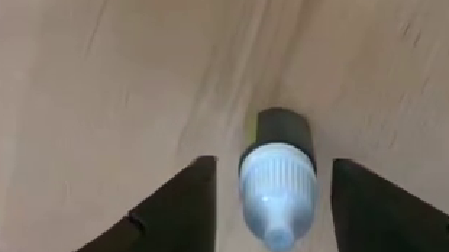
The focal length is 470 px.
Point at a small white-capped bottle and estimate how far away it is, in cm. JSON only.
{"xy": [280, 190], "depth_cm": 9.6}
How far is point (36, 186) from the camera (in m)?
0.142
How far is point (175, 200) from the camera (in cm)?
8.0
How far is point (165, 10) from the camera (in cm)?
12.1
